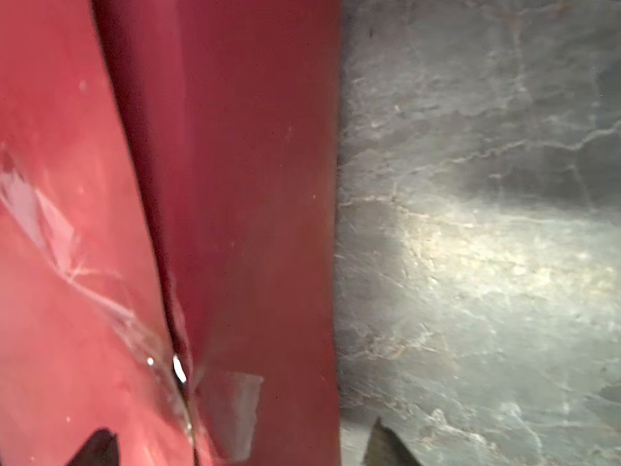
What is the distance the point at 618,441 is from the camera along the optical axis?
0.472ft

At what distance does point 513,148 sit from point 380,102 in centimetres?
3.5

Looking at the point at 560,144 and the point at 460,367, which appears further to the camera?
the point at 460,367

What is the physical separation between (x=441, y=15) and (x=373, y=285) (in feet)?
0.266

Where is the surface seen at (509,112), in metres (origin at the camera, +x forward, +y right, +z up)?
(0.114, 0.047, 0.028)

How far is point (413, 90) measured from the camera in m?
0.120

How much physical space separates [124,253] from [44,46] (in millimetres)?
35

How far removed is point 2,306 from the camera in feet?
0.370

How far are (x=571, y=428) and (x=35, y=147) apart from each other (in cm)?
16.4

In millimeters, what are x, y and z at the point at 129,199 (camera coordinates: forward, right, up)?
(69, -31, 5)

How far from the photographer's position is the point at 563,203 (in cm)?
11.9

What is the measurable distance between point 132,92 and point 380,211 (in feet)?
0.306

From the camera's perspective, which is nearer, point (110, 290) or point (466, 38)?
point (110, 290)

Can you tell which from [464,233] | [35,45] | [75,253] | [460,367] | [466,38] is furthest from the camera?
[460,367]

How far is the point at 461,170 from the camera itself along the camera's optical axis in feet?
0.411

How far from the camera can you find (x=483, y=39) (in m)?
0.109

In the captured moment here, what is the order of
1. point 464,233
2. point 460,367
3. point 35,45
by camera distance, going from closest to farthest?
1. point 35,45
2. point 464,233
3. point 460,367

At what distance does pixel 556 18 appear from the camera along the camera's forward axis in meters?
0.102

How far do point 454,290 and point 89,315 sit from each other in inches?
4.16

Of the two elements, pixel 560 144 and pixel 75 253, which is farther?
pixel 560 144

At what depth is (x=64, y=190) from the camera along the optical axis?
2.96 inches

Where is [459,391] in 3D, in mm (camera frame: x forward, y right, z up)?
(160, 48, -50)

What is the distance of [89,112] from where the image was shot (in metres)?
0.064
